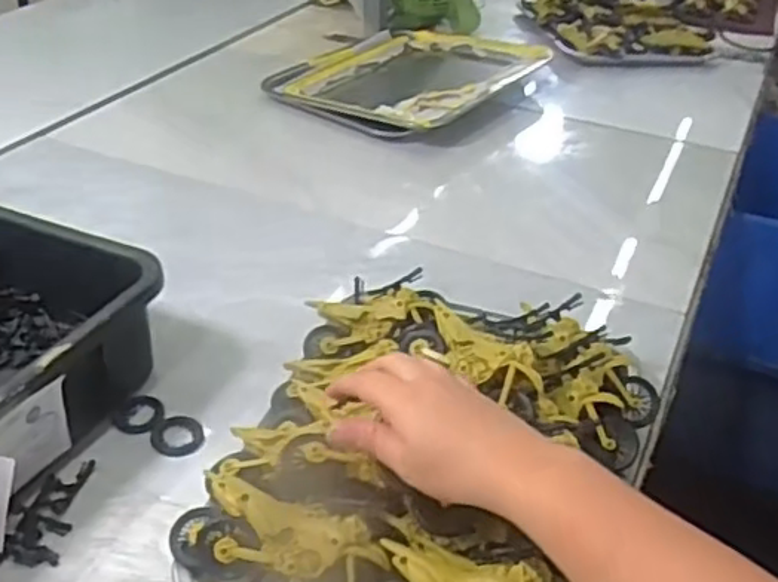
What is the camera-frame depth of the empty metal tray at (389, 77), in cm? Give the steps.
Opposite edges: (264, 79), (522, 79)
Physical size across the line of sight: about 37.7 cm
Apparent size = 522 - 264 = 258 px
Focal length: about 830 px
Distance = focal length * physical size / apparent size = 830 * 37.7 / 258 = 121.3 cm
